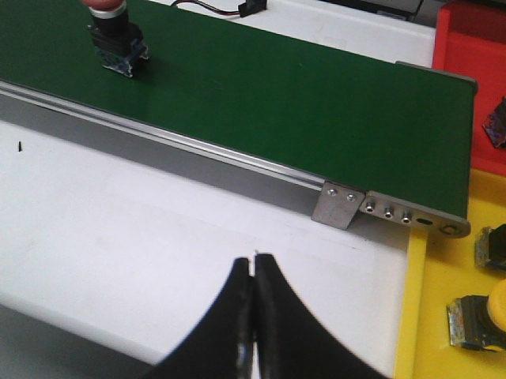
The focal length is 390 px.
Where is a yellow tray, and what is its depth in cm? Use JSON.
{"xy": [441, 272], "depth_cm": 34.3}
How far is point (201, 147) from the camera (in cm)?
32.8
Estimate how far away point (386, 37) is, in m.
0.500
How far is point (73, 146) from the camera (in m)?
0.401
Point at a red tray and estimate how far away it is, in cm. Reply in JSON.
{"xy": [470, 47], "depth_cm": 49.4}
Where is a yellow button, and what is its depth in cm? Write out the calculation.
Pixel: (496, 304)
Edges: (496, 283), (496, 325)
Size in the image = 325 - 283 = 42 px
True size ≈ 2.7 cm
Depth = focal length * true size / size in the image = 390 * 2.7 / 42 = 25.1 cm
